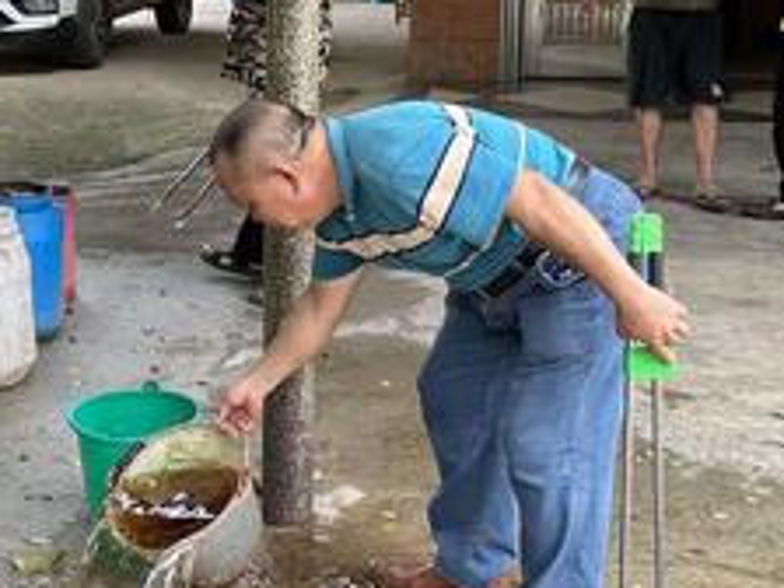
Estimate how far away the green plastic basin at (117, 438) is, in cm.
344.3
